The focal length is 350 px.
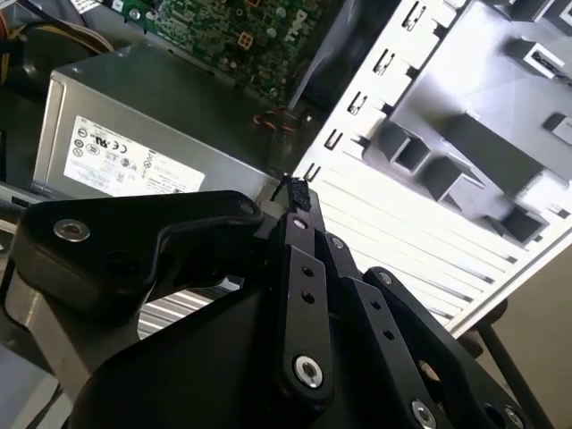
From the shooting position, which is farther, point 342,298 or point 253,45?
point 253,45

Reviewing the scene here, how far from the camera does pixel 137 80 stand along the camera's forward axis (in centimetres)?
22.9

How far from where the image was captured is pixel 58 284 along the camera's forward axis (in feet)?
0.213

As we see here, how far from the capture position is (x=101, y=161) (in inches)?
8.36

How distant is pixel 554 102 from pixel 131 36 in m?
0.401

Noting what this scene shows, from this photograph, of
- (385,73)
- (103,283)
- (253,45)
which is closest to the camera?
(103,283)

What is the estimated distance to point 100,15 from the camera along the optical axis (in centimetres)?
30.5

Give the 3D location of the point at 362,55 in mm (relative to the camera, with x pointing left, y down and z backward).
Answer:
(-38, -78, -174)

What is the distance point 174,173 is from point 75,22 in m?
0.206

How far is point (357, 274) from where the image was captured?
111 mm

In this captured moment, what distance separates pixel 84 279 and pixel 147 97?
0.594 ft

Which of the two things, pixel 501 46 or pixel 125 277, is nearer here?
pixel 125 277

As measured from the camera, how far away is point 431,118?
0.349m

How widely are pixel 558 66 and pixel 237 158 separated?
299 mm

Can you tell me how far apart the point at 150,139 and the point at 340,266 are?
148 mm

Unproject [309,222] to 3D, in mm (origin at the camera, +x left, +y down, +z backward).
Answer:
(-9, 3, -125)

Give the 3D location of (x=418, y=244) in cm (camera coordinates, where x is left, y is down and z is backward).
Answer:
(-16.6, 3.8, -43.8)

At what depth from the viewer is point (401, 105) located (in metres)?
0.343

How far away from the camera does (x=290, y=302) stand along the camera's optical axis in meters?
0.077

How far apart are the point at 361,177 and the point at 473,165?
11.7cm

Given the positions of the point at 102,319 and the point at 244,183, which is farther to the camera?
the point at 244,183

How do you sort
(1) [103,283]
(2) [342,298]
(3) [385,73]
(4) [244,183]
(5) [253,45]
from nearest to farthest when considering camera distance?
(1) [103,283]
(2) [342,298]
(3) [385,73]
(4) [244,183]
(5) [253,45]

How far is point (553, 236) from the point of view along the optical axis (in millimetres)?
433
